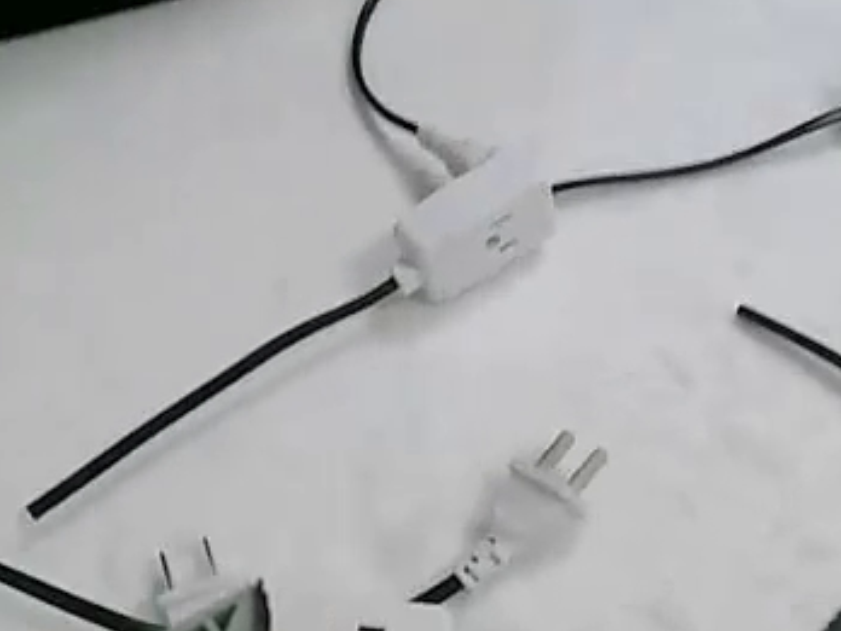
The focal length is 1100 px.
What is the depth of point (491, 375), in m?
0.30
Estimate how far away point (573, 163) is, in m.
0.33
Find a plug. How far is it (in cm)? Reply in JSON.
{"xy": [489, 218], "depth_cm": 30.7}
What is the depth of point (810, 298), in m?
0.30
